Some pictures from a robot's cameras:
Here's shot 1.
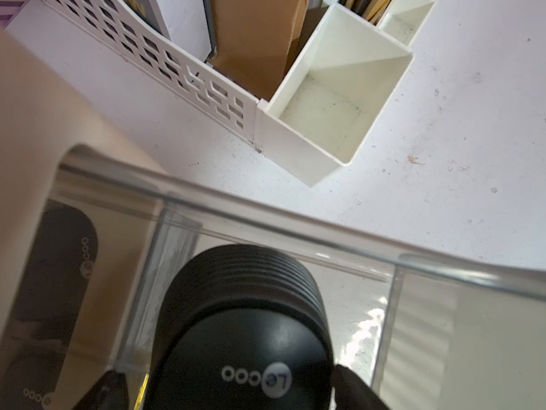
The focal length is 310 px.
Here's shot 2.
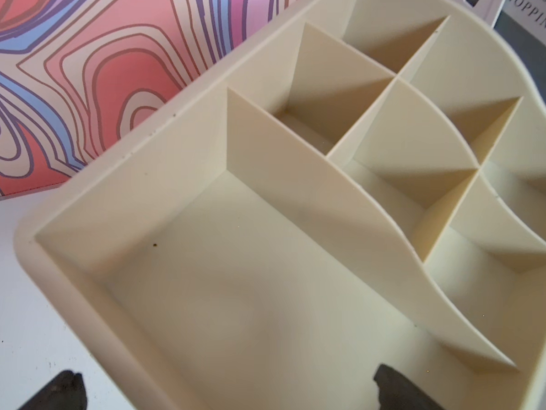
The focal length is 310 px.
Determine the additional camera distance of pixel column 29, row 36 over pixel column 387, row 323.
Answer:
11.5 cm
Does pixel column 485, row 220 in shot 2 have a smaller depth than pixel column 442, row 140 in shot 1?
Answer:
yes
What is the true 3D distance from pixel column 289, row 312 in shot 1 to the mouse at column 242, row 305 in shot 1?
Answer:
1.3 cm
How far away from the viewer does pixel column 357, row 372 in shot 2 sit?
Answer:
13.2 cm
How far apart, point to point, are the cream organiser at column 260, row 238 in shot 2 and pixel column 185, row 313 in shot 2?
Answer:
4.7 cm
